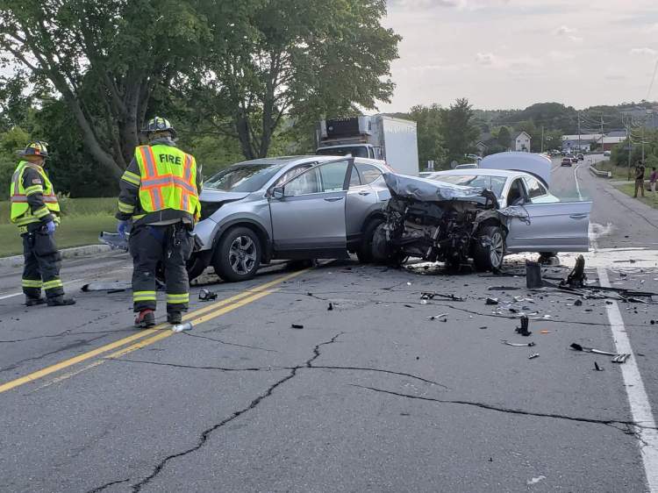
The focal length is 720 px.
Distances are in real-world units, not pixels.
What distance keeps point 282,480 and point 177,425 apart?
3.31ft

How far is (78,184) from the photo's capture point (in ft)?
182

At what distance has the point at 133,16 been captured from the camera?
18875 mm

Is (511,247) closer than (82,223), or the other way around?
(511,247)

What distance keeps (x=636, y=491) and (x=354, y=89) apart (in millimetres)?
31140

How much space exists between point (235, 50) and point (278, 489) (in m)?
19.9

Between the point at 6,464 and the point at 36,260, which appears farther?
the point at 36,260

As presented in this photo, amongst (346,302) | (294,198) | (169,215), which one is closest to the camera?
(169,215)

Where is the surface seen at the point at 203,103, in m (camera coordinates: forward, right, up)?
(29.58, -5.16, 5.84)

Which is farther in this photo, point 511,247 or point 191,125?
point 191,125

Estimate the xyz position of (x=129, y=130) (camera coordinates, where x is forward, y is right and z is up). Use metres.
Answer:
(21.98, -6.07, 3.54)

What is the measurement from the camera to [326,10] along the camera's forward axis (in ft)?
78.5

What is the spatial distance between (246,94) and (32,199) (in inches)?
890

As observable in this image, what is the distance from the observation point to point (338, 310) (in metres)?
7.87

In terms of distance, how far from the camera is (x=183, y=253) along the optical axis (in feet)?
22.8

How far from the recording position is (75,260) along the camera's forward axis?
15.5 m

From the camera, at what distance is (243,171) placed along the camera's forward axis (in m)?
10.9

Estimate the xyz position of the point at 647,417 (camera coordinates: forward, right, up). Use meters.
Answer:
(4.37, 1.93, -1.03)

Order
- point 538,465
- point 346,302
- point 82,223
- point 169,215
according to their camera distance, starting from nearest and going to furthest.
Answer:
point 538,465, point 169,215, point 346,302, point 82,223

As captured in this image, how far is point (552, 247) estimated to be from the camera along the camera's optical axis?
36.5 ft

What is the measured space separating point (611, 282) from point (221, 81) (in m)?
21.4

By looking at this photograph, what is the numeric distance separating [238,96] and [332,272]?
20276 millimetres

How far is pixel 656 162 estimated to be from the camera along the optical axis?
66.6 meters
